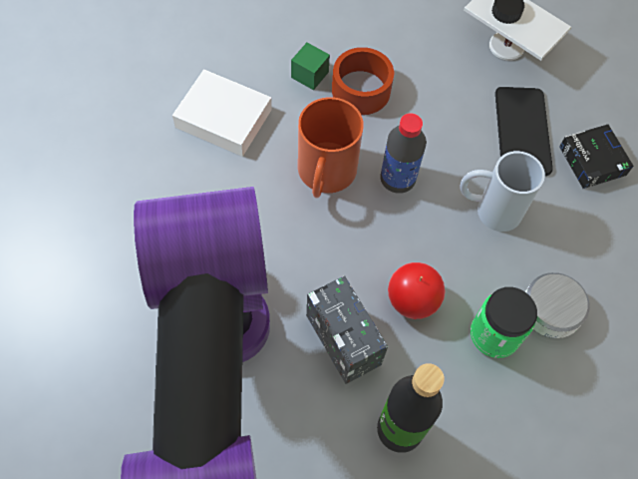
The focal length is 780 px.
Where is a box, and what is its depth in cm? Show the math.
Location: (595, 156)
Edges: (583, 132), (609, 180)
Size in pixels = √((609 − 583)² + (180 − 132)²) = 55 px
True size ≈ 8.2 cm
Depth = focal length × true size ÷ size in pixels = 780 × 8.2 ÷ 55 = 116.3 cm
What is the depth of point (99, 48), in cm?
124.4
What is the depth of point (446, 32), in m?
1.282
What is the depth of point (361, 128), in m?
1.058
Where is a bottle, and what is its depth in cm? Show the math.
Location: (403, 155)
Edges: (386, 148), (422, 158)
Size in pixels = √((422 − 386)² + (158 − 148)²) = 37 px
True size ≈ 5.2 cm
Depth = focal length × true size ÷ size in pixels = 780 × 5.2 ÷ 37 = 109.6 cm
